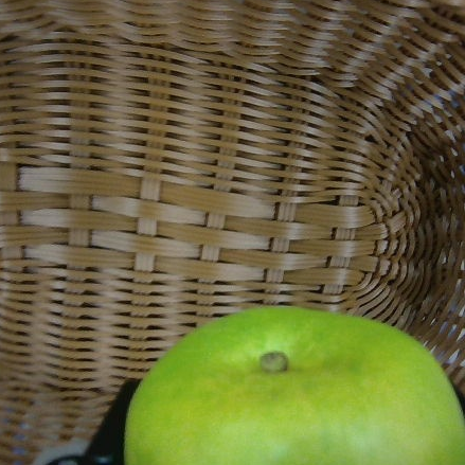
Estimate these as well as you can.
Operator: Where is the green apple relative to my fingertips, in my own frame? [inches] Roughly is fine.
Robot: 0 in left, then 1 in up, then 1 in back
